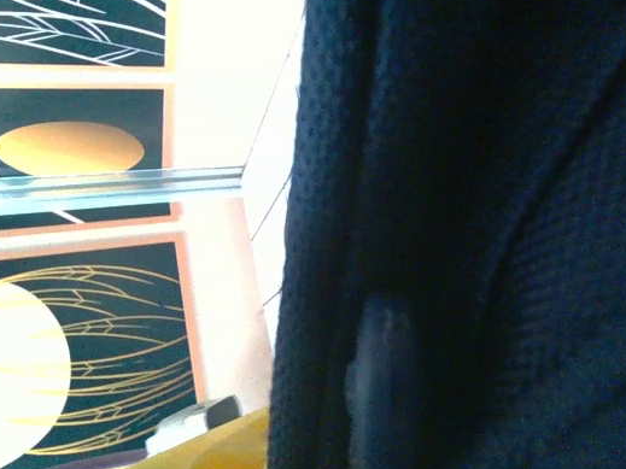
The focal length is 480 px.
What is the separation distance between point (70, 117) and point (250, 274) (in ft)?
1.109

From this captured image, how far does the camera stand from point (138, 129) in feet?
2.066

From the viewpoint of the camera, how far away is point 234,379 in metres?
0.716

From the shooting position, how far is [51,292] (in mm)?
692

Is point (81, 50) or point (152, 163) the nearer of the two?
point (81, 50)

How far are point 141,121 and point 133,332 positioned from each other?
30.6cm

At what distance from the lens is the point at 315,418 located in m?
0.060

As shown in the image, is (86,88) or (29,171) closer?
(86,88)

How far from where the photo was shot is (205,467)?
2.70 inches

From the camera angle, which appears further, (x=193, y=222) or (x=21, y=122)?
(x=193, y=222)

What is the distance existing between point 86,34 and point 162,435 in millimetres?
401

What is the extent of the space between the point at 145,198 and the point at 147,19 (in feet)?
1.150

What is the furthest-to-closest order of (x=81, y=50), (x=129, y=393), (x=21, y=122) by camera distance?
1. (x=129, y=393)
2. (x=21, y=122)
3. (x=81, y=50)

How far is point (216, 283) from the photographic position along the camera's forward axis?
0.758 metres

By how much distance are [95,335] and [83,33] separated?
42.0 cm

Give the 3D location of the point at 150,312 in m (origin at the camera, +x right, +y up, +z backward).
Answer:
(-0.244, -0.118, -0.720)

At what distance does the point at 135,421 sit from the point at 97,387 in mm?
72

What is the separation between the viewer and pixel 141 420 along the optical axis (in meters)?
0.672

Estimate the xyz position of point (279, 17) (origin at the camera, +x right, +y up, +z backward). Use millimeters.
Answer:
(-33, 211, -469)

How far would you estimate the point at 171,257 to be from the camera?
2.477ft

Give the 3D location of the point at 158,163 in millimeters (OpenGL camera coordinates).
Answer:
(-233, 107, -730)

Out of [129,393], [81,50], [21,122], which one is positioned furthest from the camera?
[129,393]

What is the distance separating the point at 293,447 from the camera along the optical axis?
6.1 cm
